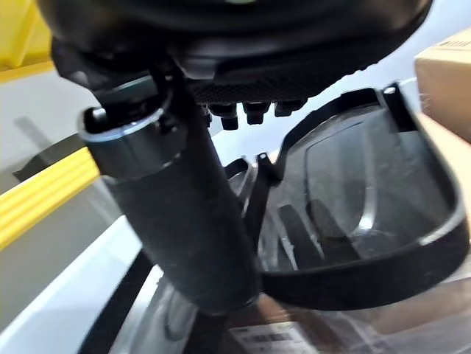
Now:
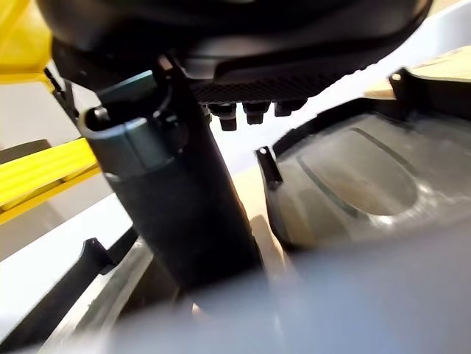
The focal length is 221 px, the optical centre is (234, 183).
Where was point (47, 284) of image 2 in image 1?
[115, 274]
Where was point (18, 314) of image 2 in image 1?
[97, 303]
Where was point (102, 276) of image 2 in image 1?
hidden
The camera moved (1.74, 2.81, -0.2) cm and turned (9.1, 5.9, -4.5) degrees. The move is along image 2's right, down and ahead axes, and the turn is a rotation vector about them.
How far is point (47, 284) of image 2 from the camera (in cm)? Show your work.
Match in image 1: (115, 274)
Lens distortion: small
With the camera's turn undone = (115, 274) rotated by (-9.1, -5.9, 4.5) degrees = (62, 314)
Parallax in y = 314 - 284 = 30 px
Pixels from centre = 314 - 183 = 131 px
Depth = (focal length × move down - pixels from centre × move ahead) / parallax = (221 × 2.81 - 131 × (-0.2)) / 30 = (621.01 - (-26.2)) / 30 = 647.21 / 30 = 21.6 cm
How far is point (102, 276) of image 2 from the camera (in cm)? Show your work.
Match in image 1: hidden, so can't triangulate
Depth ≈ 20.1 cm
